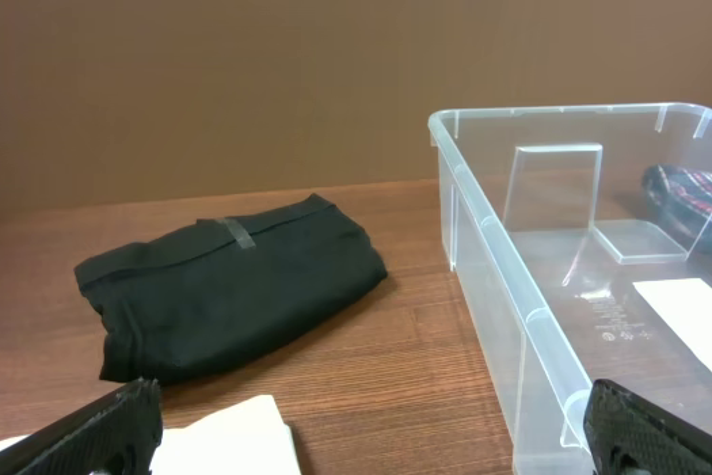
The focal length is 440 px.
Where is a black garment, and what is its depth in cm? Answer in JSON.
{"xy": [205, 299], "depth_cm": 34.4}
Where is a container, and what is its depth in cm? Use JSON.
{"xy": [594, 190], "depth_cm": 48.3}
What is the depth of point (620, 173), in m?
0.48
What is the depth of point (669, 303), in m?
0.38
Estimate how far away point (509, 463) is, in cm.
26.2
